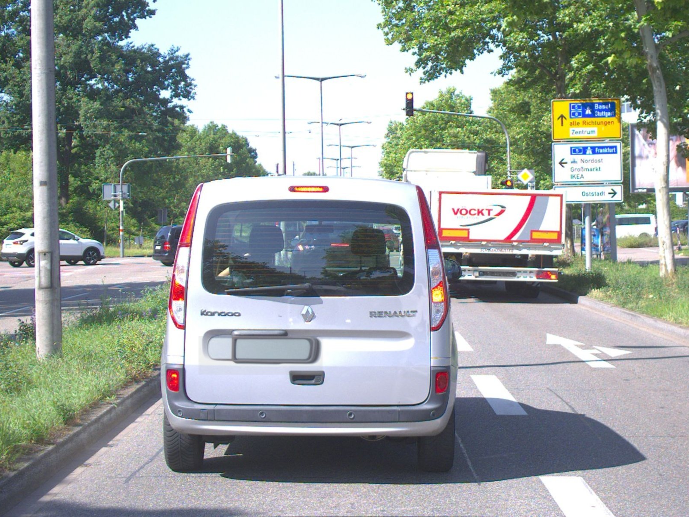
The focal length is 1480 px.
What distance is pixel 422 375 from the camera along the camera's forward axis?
810 cm

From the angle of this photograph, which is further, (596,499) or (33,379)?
(33,379)

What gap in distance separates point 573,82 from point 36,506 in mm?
38805

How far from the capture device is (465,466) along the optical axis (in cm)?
815

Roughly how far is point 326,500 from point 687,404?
5.62 metres

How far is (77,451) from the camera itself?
9.38m

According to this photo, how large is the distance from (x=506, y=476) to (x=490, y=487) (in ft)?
1.64

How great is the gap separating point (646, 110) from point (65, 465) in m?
37.5

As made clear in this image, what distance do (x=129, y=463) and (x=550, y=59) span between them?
3691 cm

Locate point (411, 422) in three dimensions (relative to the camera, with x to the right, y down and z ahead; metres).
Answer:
(0.37, 0.89, 8.08)

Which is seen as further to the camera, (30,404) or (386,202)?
(30,404)

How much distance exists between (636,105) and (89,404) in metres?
35.1

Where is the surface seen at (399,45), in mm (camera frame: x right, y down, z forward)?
(1618, -6230, 43476)

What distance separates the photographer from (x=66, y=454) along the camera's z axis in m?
9.04

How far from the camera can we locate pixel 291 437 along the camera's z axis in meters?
7.88

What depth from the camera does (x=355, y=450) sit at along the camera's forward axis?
7.98 metres

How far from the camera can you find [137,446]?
1019 cm

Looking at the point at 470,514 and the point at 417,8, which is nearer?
the point at 470,514

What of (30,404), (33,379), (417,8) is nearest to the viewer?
(30,404)

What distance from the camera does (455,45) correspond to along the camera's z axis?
42.6 m

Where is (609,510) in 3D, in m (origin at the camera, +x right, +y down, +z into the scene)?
(1.44, 1.36, 8.00)

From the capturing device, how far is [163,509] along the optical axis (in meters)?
8.00

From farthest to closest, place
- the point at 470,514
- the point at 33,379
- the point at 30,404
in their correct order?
1. the point at 33,379
2. the point at 30,404
3. the point at 470,514
